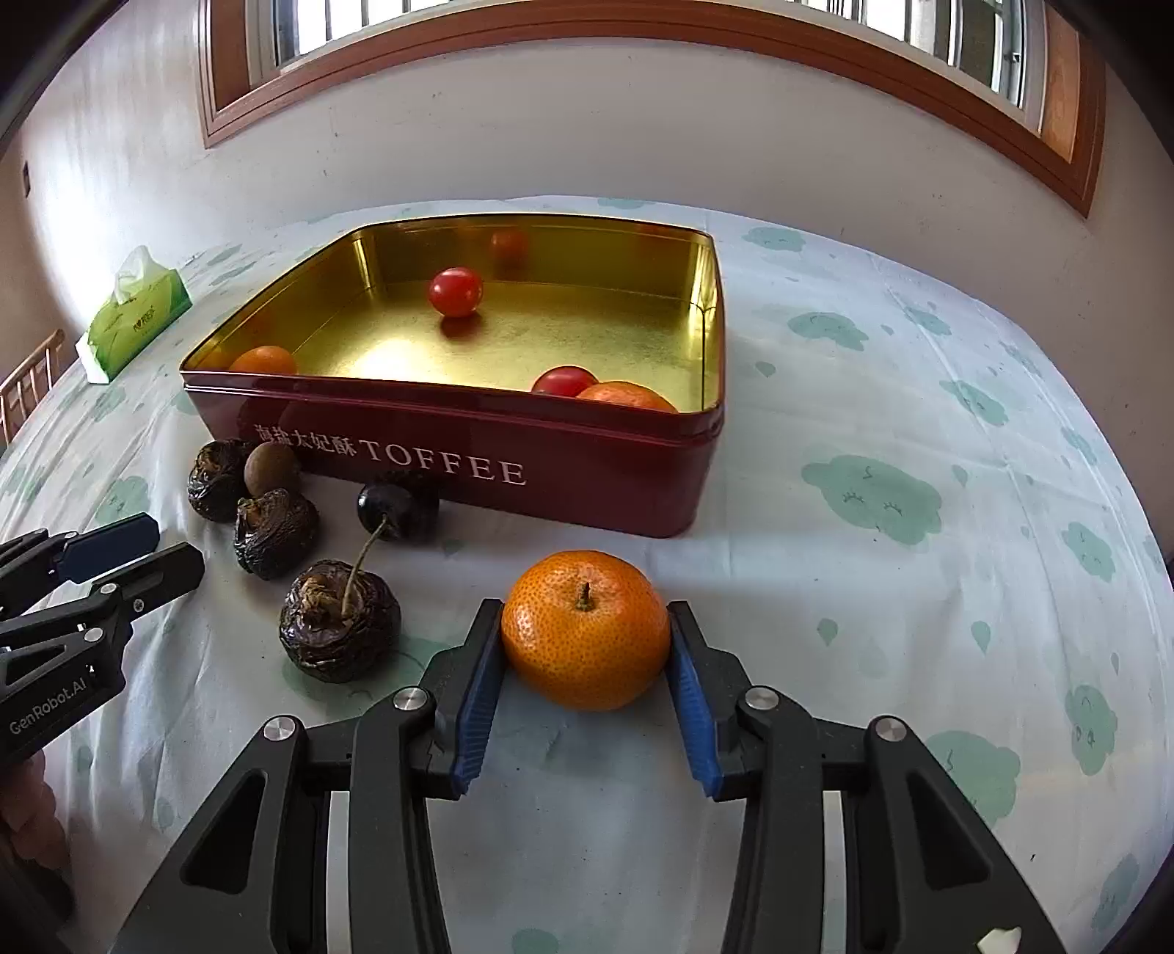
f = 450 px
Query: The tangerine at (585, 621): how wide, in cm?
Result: I'd put it at 4.0 cm.
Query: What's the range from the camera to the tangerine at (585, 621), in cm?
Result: Approximately 9.6 cm.
